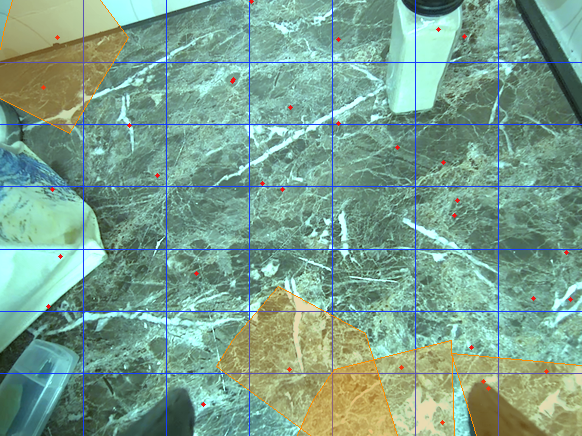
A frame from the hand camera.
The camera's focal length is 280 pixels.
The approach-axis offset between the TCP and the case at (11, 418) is 74 millimeters.
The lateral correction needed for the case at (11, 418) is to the left.
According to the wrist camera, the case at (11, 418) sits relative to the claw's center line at 124 millimeters down.
